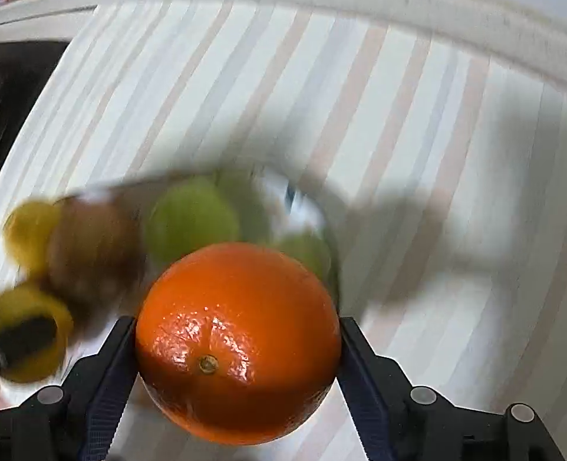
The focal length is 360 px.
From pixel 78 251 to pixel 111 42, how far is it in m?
0.272

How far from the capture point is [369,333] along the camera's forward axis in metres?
0.206

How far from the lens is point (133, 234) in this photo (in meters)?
0.226

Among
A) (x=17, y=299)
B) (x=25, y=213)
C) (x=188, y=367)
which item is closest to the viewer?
(x=188, y=367)

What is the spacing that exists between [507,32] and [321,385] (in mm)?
248

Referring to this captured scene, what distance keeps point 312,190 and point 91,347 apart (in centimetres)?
20.7

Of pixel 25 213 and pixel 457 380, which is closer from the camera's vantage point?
pixel 457 380

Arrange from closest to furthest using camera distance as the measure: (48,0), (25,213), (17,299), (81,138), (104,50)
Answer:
(17,299)
(25,213)
(81,138)
(104,50)
(48,0)

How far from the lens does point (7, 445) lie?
0.049 m

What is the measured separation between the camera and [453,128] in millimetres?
217

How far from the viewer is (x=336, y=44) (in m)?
0.254

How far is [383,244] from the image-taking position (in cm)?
21.6

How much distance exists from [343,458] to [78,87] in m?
0.425

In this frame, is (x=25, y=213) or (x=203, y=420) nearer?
(x=203, y=420)

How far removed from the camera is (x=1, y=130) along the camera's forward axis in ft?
1.210

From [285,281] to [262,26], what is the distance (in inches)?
10.39

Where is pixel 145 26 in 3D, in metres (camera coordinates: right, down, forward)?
(-0.140, -0.218, 0.324)

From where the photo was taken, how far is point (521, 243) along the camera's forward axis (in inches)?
7.49

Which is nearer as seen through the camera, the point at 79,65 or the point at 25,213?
the point at 25,213

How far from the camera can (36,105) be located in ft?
1.173

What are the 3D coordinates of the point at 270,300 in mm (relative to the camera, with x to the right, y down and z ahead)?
(-3, 17, 87)

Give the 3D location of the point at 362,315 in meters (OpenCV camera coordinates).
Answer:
(0.048, 0.050, 0.210)

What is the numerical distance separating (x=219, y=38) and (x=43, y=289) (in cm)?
25.3
